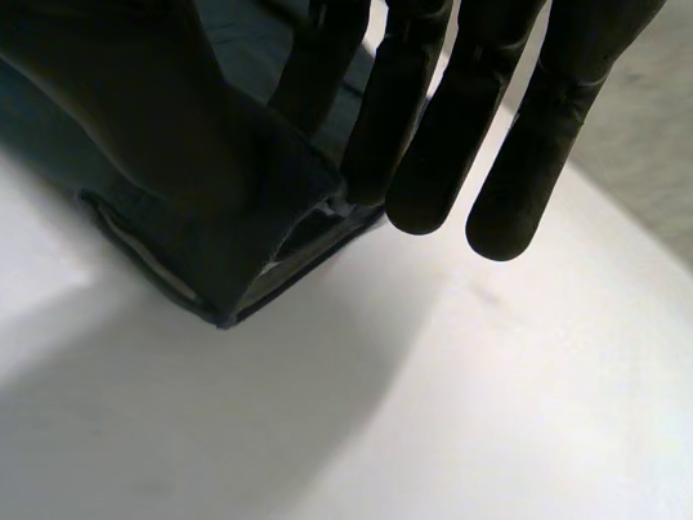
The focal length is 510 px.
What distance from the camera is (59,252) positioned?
156mm

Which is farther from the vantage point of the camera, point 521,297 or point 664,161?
point 664,161

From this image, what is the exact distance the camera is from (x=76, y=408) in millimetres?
131

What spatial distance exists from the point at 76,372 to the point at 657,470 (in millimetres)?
272

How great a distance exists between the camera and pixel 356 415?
0.586 feet

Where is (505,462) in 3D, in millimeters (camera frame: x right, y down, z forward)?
(63, 81, 203)

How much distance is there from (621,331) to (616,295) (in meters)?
0.05

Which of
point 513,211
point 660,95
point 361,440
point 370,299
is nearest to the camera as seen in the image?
point 513,211

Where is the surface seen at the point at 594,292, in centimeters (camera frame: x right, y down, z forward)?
(17.8, 2.3, 36.4)

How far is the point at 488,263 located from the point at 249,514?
21.1cm

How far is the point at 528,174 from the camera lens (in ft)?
0.38

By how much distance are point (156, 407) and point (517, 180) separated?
113 millimetres

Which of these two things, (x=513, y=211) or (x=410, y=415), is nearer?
(x=513, y=211)

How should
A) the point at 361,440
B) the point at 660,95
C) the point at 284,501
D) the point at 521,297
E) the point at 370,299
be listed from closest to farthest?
the point at 284,501
the point at 361,440
the point at 370,299
the point at 521,297
the point at 660,95

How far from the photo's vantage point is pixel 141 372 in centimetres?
14.6

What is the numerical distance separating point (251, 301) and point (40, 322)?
2.52 inches

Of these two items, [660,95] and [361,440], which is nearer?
[361,440]

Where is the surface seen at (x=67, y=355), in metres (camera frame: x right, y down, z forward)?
(-0.076, 0.026, 0.138)

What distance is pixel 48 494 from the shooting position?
0.381 feet

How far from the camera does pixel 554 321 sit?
0.985 feet

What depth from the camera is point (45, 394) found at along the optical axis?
129mm

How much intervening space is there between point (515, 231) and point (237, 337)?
0.10 metres

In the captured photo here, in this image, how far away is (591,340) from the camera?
0.31m
